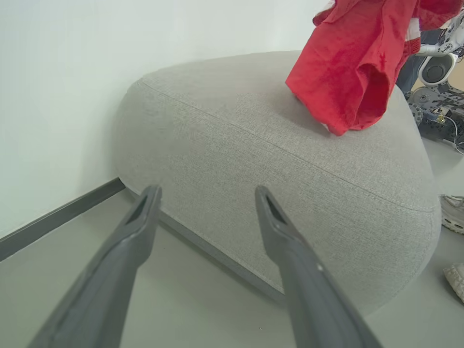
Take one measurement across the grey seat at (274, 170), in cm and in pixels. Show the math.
True size ≈ 52.4 cm
Edge pixels: (117, 114), (439, 229)
Size in pixels = √((439 - 117)² + (229 - 114)²) = 342 px
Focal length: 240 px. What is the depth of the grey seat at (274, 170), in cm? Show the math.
Distance = focal length × true size / size in pixels = 240 × 52.4 / 342 = 36.8 cm
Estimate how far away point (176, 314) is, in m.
0.450
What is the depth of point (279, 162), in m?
0.319
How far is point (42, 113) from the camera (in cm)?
39.4
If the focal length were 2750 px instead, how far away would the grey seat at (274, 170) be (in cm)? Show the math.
Distance = focal length × true size / size in pixels = 2750 × 52.4 / 342 = 421.3 cm
